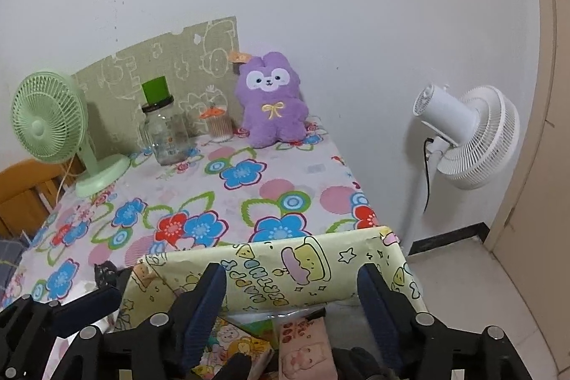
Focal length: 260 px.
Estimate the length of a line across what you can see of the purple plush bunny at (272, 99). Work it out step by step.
True size ≈ 11.8 cm
Opposite edges: (243, 106), (299, 93)
Apparent size = √((299 - 243)² + (106 - 93)²) = 57 px
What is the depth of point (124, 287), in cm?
22.4
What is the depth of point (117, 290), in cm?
13.4
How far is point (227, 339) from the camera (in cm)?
16.2
